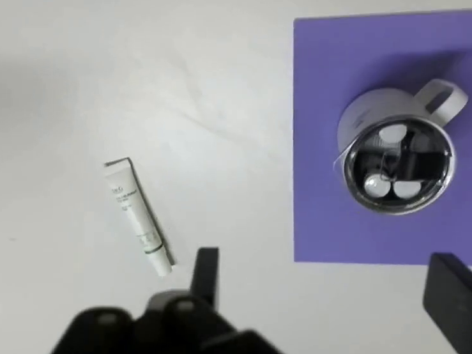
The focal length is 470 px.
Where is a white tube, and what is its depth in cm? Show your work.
Position in the image: (119, 172)
Opposite edges: (115, 161), (160, 276)
Size in the image = sqrt((160 - 115)^2 + (276 - 161)^2) = 123 px
Physical size ≈ 14.2 cm
Distance = focal length * physical size / size in the image = 470 * 14.2 / 123 = 54.3 cm
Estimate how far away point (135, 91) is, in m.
0.470
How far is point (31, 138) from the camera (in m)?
0.509
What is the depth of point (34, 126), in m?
0.502
